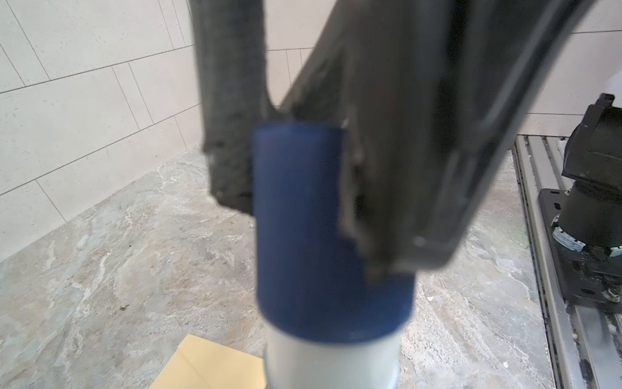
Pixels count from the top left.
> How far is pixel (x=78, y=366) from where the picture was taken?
28.5 cm from the camera.
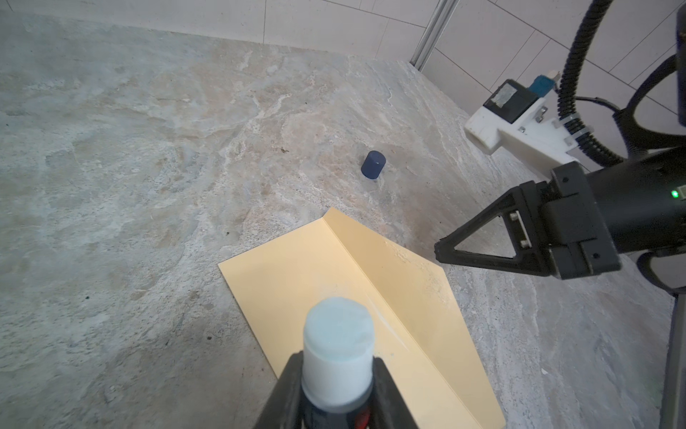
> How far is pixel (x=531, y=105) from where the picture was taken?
18.9 cm from the camera.
